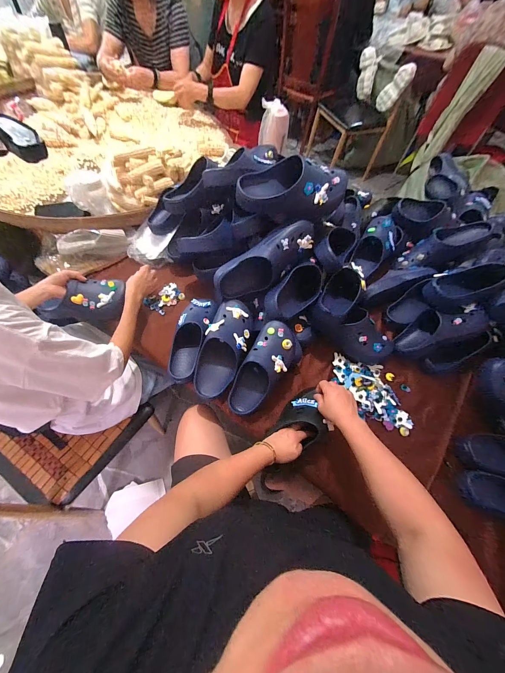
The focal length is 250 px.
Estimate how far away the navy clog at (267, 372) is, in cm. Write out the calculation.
Edges: (288, 325), (236, 415)
Actual span ~ 27.3 cm
Span in pixels = sqrt((288 - 236)**2 + (415 - 325)**2) = 104 px
Distance = focal length * actual span / span in pixels = 250 * 27.3 / 104 = 65.6 cm
